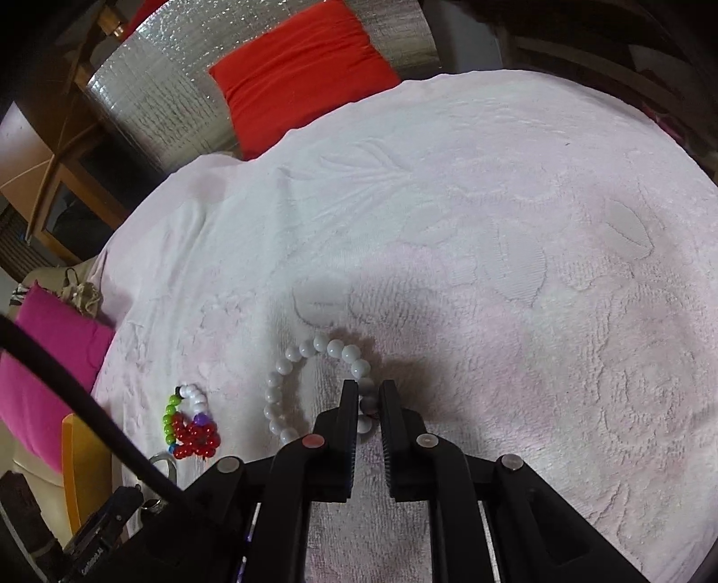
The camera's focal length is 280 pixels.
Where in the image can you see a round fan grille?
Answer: This photo doesn't show any round fan grille.
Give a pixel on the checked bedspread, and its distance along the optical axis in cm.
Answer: I can't see the checked bedspread here.
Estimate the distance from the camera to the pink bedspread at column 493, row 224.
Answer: I'd estimate 14.9 cm.
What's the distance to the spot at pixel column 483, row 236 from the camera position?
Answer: 14.7 cm, roughly.
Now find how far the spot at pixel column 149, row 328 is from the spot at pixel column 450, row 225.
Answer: approx 35.6 cm
